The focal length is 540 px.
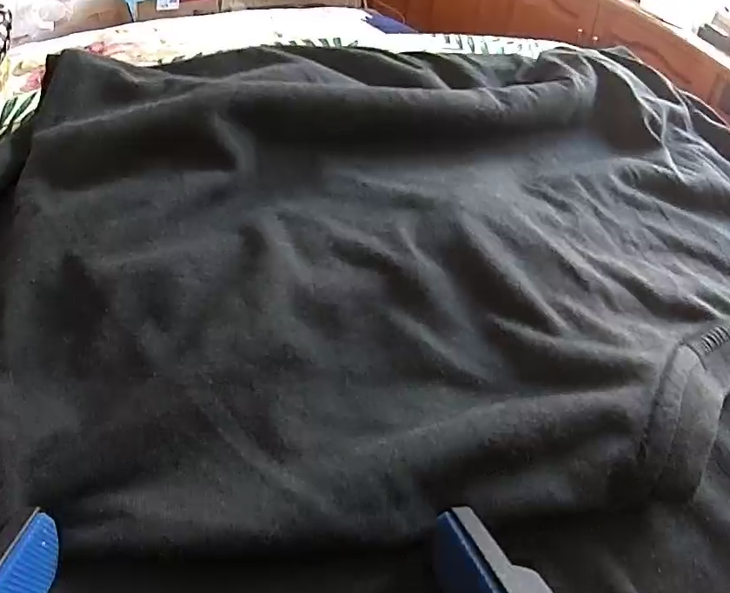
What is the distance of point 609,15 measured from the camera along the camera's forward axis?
4.162ft

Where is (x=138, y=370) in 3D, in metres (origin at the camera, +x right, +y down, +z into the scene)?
(-0.056, 0.018, 0.125)

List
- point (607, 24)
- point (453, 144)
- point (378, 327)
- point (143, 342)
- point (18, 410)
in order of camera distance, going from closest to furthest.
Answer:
point (18, 410), point (143, 342), point (378, 327), point (453, 144), point (607, 24)

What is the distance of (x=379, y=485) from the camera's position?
0.121 m

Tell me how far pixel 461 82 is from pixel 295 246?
18.7 centimetres

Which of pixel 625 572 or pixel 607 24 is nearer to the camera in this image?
pixel 625 572

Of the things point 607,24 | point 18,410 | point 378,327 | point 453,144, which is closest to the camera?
point 18,410

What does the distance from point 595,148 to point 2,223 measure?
29.4 centimetres

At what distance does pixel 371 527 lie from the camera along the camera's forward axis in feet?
0.371

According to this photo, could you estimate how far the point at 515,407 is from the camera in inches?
5.67

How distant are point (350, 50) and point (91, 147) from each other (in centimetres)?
15.3

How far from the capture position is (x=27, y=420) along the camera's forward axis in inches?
4.23

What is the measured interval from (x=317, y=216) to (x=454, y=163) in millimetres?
78

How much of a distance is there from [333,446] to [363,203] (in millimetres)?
93

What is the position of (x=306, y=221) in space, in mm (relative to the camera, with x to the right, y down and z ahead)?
(-19, -25, 178)

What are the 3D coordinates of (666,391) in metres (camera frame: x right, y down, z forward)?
(0.096, 0.025, 0.148)

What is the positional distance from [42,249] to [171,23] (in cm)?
123.6

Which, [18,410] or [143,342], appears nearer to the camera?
[18,410]

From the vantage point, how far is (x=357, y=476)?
0.399 ft

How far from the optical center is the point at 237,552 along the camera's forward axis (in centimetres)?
10.5

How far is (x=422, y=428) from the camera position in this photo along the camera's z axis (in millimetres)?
135

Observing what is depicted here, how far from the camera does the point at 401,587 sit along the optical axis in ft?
0.347

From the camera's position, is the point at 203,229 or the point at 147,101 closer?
the point at 203,229
